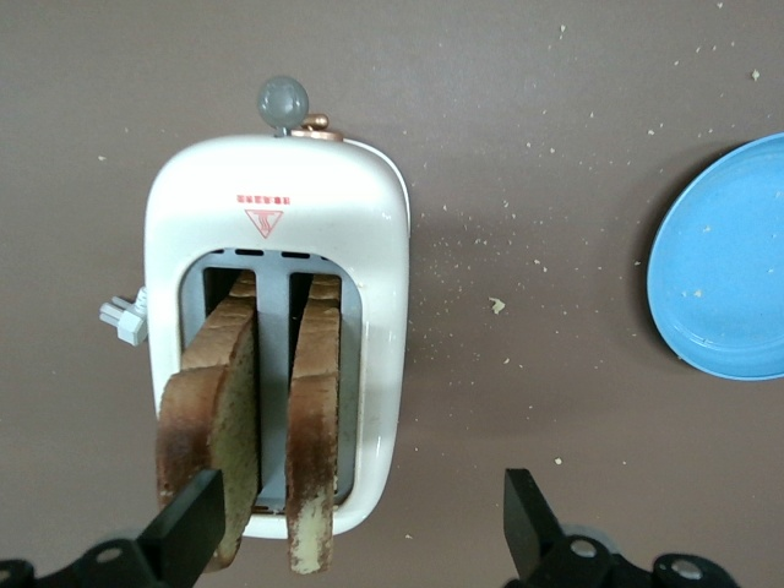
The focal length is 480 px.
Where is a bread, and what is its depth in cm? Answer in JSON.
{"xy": [311, 444], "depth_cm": 17.3}
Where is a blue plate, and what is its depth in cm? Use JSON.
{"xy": [717, 256], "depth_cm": 38.2}
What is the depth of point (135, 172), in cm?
36.3
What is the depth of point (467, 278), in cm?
39.2
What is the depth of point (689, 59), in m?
0.345
